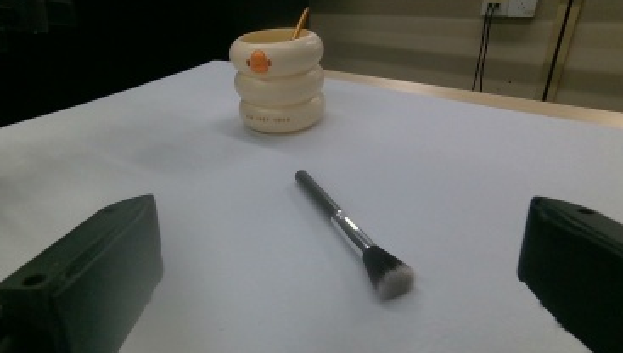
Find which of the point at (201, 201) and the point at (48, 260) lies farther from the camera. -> the point at (201, 201)
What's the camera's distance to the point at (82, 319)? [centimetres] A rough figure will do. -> about 6 cm
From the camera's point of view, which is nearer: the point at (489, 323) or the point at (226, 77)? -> the point at (489, 323)
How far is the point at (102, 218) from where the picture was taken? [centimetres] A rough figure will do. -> about 8 cm
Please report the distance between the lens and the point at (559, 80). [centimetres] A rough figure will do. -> about 131 cm
